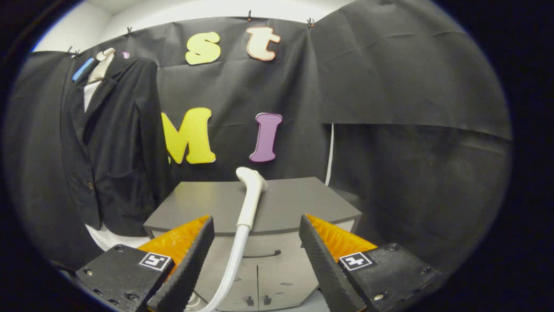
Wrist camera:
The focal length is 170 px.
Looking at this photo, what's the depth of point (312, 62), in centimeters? 83 cm
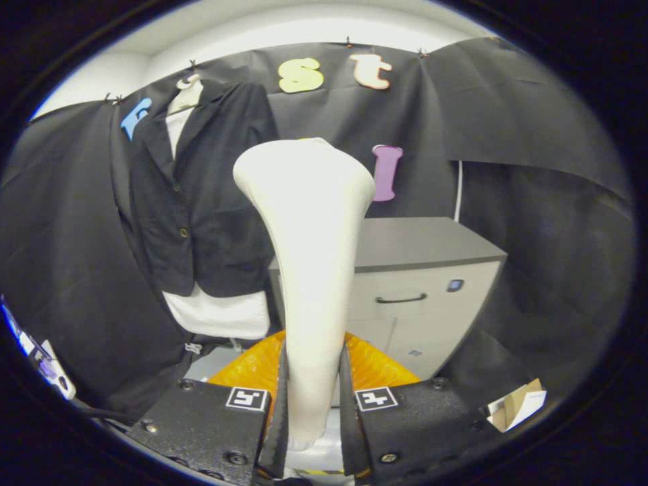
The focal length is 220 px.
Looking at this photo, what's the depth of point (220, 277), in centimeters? 48 cm
